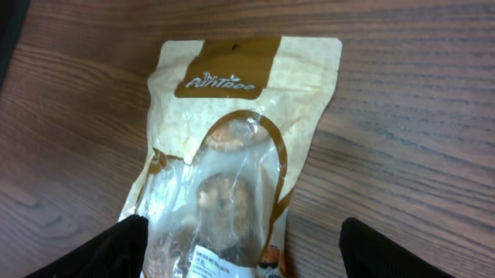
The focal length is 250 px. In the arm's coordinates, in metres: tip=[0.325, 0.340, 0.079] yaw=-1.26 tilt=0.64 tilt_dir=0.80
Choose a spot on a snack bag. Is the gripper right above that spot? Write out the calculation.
Snack bag: pixel (241, 89)
Spot straight below the gripper: (285, 203)
Error right in the image ≈ -0.027 m
Error up in the image ≈ 0.079 m
Image right, in the arm's axes = (cos(yaw), sin(yaw)) = (cos(-1.26), sin(-1.26)) = (0.306, -0.952)
Image up, in the arm's axes = (-sin(yaw), cos(yaw)) = (0.952, 0.306)
Move = error right * image right + error up * image up = -0.027 * (0.306, -0.952) + 0.079 * (0.952, 0.306) = (0.067, 0.050) m
Target = tip + move = (0.325, 0.340) + (0.067, 0.050) = (0.392, 0.390) m
Length of the move = sqrt(0.067^2 + 0.050^2) = 0.084 m
Lined up (within 0.02 m)? 0.084 >= 0.02, so no
